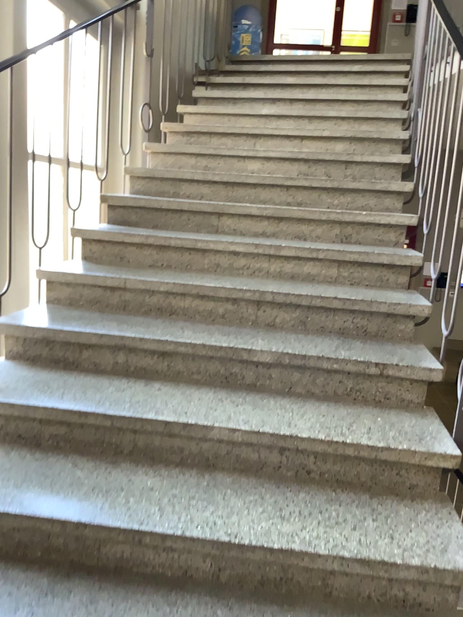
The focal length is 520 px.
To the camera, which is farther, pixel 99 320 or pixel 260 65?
pixel 260 65

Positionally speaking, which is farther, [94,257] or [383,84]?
[383,84]

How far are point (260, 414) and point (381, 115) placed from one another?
2581 millimetres

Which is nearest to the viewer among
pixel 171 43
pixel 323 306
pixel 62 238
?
pixel 323 306

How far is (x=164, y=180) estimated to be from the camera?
3.09m

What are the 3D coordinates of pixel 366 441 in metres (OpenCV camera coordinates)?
(0.40, 0.41, 1.51)

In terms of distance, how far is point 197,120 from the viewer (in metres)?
3.73

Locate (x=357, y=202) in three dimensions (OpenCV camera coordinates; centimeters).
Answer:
(66, -52, 269)

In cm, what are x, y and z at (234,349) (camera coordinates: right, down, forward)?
(1, 17, 184)

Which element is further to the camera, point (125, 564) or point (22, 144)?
point (22, 144)

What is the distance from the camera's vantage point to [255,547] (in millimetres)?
1307

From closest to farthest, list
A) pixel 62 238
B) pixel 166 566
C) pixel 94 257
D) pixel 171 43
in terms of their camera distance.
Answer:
1. pixel 166 566
2. pixel 94 257
3. pixel 62 238
4. pixel 171 43

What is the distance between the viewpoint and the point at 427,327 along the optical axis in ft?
6.59

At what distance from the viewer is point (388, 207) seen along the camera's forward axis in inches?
105

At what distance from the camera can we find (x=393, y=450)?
1503mm

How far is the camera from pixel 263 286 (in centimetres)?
212

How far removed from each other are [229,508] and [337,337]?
0.85 metres

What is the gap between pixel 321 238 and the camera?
251cm

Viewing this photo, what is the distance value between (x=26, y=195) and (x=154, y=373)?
96 centimetres

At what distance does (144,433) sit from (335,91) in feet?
10.4

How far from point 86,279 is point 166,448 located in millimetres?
912

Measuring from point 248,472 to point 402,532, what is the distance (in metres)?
0.46

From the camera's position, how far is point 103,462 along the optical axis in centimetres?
159
